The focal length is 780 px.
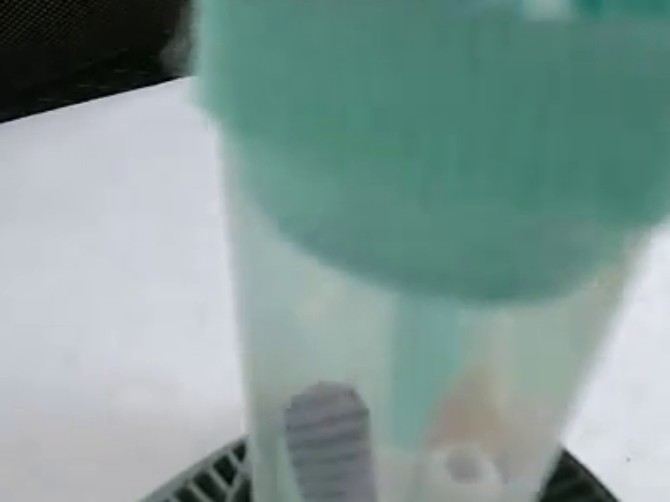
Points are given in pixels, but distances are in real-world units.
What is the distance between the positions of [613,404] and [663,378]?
0.91 inches

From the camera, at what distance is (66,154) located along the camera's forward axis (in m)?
0.387

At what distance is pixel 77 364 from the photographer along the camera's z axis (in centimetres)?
29.4

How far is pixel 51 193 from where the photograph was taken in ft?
1.205

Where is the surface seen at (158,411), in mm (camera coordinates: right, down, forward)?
(-63, 58, 277)

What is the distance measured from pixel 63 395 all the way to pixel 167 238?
3.41 inches

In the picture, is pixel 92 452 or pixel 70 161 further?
pixel 70 161

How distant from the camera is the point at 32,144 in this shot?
39.4cm

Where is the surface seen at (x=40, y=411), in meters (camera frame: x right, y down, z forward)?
(-0.107, 0.058, 0.280)

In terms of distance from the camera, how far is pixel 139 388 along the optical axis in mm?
285

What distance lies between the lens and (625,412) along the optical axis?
26.9cm

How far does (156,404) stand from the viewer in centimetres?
27.9

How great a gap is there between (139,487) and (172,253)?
0.111 metres

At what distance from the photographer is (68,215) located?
355 mm

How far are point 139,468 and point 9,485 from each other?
44 millimetres

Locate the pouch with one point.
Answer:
(431,385)
